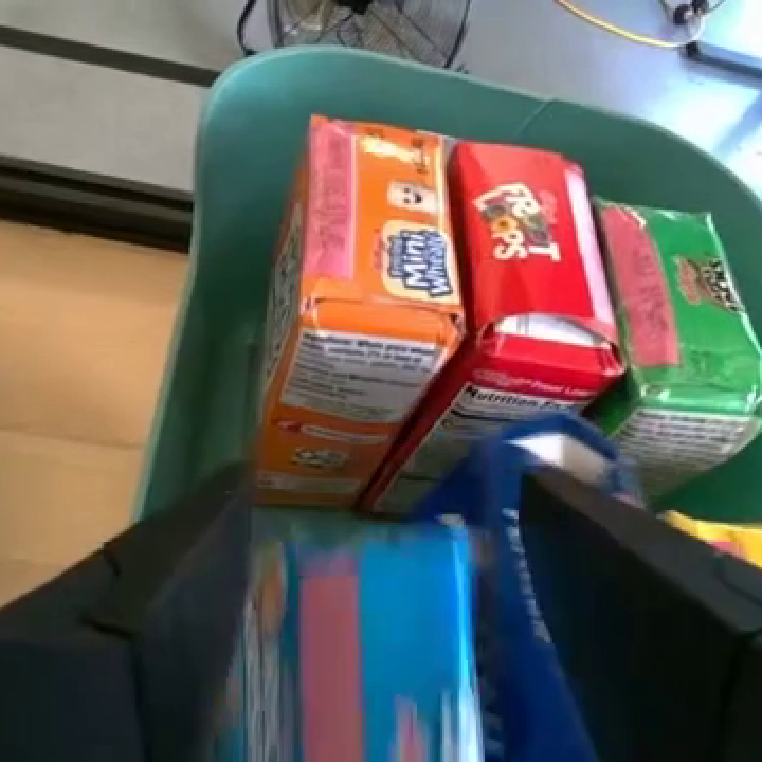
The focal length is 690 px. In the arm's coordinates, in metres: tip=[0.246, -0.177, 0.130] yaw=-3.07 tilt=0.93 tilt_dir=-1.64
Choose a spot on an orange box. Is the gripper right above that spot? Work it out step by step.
Orange box: at (365, 297)
Going straight down, the gripper lands at: (280, 658)
Gap right in the picture ~ 0.001 m
Gap up in the picture ~ 0.058 m
Picture right, in the arm's axes = (cos(yaw), sin(yaw)) = (cos(-3.07), sin(-3.07)) = (-0.997, -0.072)
Picture up, in the arm's axes = (-sin(yaw), cos(yaw)) = (0.072, -0.997)
Move = gap right * picture right + gap up * picture up = 0.001 * (-0.997, -0.072) + 0.058 * (0.072, -0.997) = (0.003, -0.058) m
Target = tip + move = (0.246, -0.177) + (0.003, -0.058) = (0.249, -0.235) m
Length of the move = sqrt(0.003**2 + (-0.058)**2) = 0.058 m
Lined up (within 0.02 m)? 0.058 >= 0.02, so no
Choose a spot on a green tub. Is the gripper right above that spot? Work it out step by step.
Green tub: at (227, 252)
Going straight down, the gripper lands at: (280, 658)
Gap right in the picture ~ -0.032 m
Gap up in the picture ~ 0.120 m
Picture right, in the arm's axes = (cos(yaw), sin(yaw)) = (cos(-3.07), sin(-3.07)) = (-0.997, -0.072)
Picture up, in the arm's axes = (-sin(yaw), cos(yaw)) = (0.072, -0.997)
Move = gap right * picture right + gap up * picture up = -0.032 * (-0.997, -0.072) + 0.120 * (0.072, -0.997) = (0.041, -0.117) m
Target = tip + move = (0.246, -0.177) + (0.041, -0.117) = (0.287, -0.294) m
Length of the move = sqrt(0.041**2 + (-0.117)**2) = 0.124 m
Lined up (within 0.02 m)? 0.124 >= 0.02, so no
